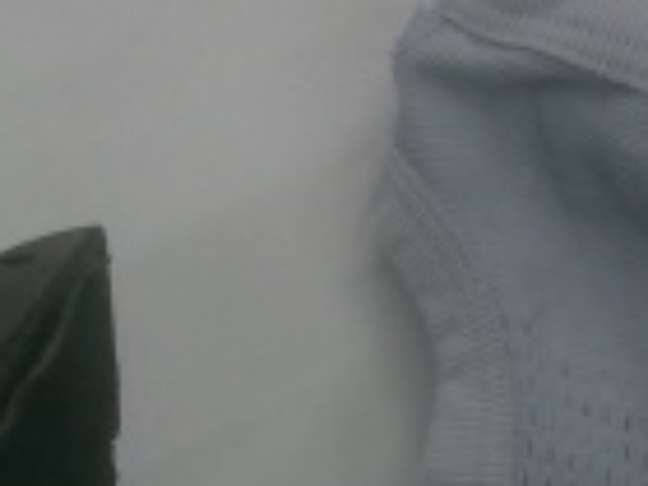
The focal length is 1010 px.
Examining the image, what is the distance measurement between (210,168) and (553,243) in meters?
0.060

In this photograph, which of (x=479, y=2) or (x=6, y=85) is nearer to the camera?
(x=479, y=2)

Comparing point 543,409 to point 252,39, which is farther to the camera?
point 252,39

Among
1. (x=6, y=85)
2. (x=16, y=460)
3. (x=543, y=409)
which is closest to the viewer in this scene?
(x=16, y=460)

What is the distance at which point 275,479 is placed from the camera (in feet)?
0.515

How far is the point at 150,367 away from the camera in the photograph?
0.531 feet

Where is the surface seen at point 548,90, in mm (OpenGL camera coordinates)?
(33, 23, -149)

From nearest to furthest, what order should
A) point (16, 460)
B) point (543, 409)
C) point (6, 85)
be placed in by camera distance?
point (16, 460), point (543, 409), point (6, 85)

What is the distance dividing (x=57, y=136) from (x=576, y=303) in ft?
0.302

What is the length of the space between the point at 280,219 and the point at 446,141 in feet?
0.108

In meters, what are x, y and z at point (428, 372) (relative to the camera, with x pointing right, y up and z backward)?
(0.017, -0.021, -0.166)

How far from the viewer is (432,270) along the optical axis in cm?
16.1

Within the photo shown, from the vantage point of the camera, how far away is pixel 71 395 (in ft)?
0.282

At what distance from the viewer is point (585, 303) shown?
14.9cm

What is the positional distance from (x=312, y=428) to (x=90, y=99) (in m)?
0.070

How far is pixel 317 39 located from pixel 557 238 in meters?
0.063

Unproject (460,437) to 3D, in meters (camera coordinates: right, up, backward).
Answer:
(0.020, -0.028, -0.147)

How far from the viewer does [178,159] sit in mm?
176

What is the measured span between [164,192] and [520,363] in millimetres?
67

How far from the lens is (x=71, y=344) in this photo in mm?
86

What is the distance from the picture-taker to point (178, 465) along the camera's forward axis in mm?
157

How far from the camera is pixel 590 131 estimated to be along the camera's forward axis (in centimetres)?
14.6
